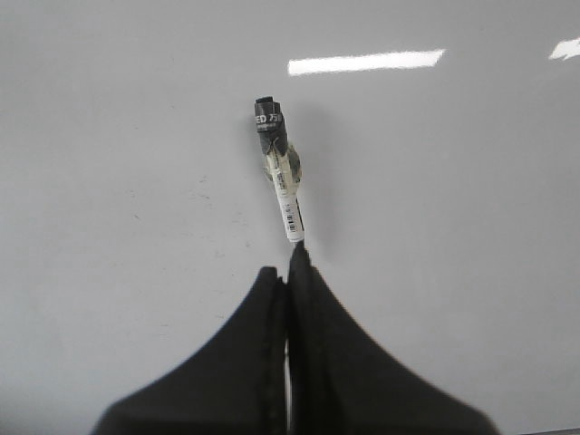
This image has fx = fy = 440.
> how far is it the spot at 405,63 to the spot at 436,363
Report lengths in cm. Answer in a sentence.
Measured in 3D, the distance from the spot at 405,63 to the spot at 436,363 is 27.1 centimetres.
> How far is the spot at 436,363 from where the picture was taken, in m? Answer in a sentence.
The depth of the spot at 436,363 is 0.415 metres.
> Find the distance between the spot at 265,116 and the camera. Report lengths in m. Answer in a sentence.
The spot at 265,116 lies at roughly 0.315 metres from the camera.
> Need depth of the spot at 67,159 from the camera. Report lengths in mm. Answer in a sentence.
In this image, the depth of the spot at 67,159 is roughly 345 millimetres.
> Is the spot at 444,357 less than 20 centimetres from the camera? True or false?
false
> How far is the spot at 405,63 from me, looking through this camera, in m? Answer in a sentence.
The camera sees the spot at 405,63 at a depth of 0.343 metres.
